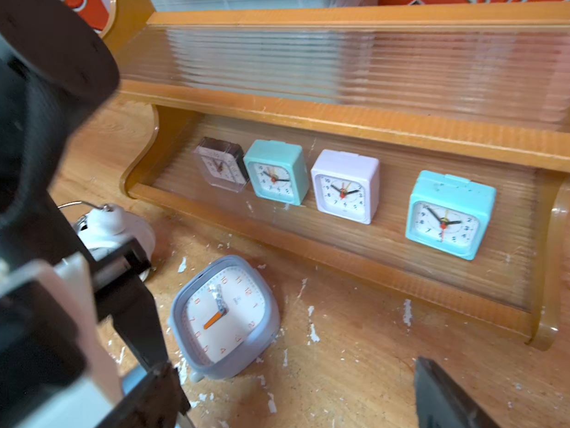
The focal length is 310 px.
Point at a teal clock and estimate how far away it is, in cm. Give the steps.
Pixel: (452, 203)
Edges: (436, 248), (460, 177)
Size in the image = √((460 - 436)² + (248 - 177)²) = 75 px
Actual size ≈ 6.5 cm
Distance from the camera = focal length × actual size / size in the image = 310 × 6.5 / 75 = 26.9 cm
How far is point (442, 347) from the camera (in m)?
0.264
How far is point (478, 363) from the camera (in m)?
0.252
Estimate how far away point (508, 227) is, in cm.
30.3
